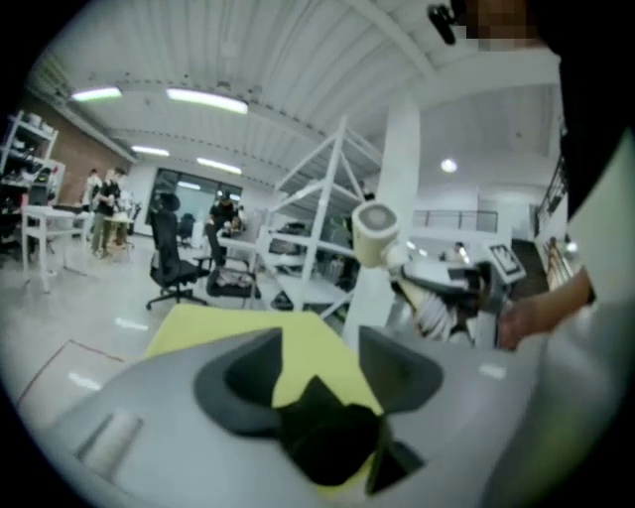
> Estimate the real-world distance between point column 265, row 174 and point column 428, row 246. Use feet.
22.5
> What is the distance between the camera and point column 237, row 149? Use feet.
10.0
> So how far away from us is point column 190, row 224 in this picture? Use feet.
13.8
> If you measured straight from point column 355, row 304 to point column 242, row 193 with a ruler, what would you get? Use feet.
18.7
